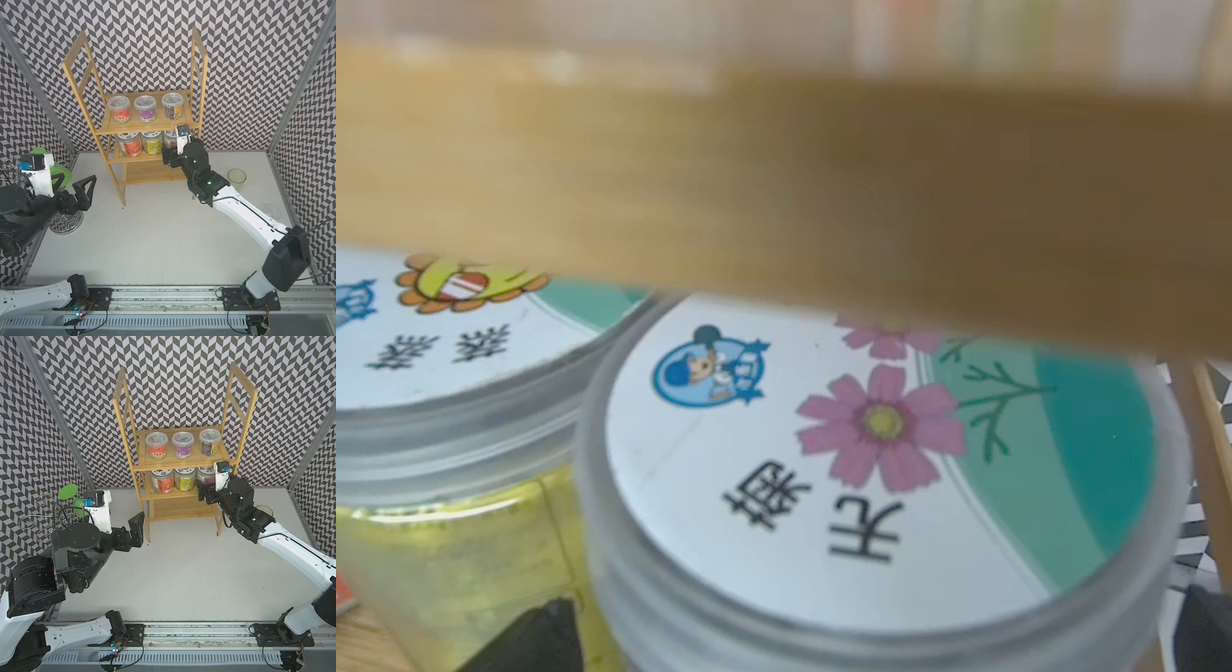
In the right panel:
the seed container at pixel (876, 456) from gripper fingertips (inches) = 1.2
